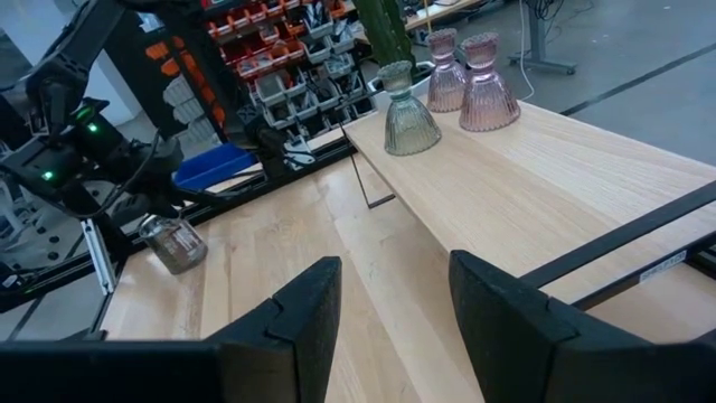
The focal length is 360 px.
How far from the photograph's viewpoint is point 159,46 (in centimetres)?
250.1

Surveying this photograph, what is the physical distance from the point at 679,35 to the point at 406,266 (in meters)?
3.35

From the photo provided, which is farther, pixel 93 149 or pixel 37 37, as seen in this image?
pixel 37 37

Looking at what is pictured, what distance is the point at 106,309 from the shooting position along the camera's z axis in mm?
632

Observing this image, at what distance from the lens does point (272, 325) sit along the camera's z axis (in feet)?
0.20

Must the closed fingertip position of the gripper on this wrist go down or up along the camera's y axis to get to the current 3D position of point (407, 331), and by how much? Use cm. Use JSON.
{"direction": "down", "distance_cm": 12.3}

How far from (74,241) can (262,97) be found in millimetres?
2445

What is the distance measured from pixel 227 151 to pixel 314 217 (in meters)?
2.13

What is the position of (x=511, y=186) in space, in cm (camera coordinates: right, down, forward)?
(13.0, -1.6, 31.2)

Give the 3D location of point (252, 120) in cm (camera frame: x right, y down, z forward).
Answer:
(-20.9, -16.3, 69.8)

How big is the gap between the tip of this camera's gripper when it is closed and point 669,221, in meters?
0.20

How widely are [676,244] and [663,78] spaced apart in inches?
107.36

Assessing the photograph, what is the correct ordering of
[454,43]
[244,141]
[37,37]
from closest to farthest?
[454,43] → [244,141] → [37,37]

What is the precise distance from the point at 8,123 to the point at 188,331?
0.47m

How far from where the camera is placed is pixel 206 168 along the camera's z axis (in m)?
2.49

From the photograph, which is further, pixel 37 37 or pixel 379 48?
pixel 37 37

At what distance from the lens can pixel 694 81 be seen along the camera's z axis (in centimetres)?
208.9

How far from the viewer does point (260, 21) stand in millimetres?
2166

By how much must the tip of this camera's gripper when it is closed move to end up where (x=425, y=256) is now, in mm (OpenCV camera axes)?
(77, 51, 378)

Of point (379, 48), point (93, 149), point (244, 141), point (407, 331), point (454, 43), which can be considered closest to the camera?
point (407, 331)

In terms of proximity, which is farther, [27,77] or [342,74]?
[342,74]

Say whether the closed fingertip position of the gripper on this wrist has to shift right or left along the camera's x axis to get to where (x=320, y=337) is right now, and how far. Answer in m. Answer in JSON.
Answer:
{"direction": "left", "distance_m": 0.019}

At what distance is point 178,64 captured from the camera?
99.99 inches

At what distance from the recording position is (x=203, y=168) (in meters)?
2.53

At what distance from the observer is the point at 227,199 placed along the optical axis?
0.78 m

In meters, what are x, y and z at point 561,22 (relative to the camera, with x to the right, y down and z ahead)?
(2.032, -1.844, 3.643)

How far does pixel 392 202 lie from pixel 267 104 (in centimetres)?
194.9
